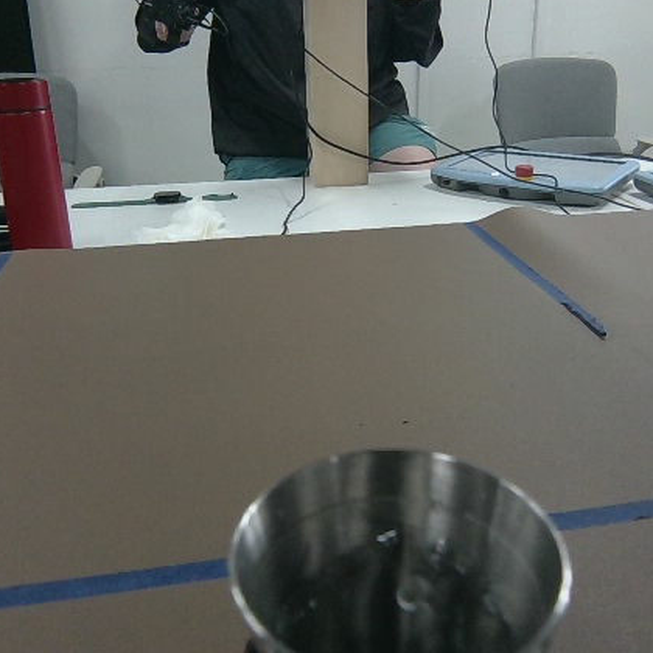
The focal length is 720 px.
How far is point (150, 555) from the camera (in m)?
0.271
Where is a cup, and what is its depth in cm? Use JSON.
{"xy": [375, 551], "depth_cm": 13.0}
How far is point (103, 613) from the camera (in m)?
0.245
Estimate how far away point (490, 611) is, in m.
0.121
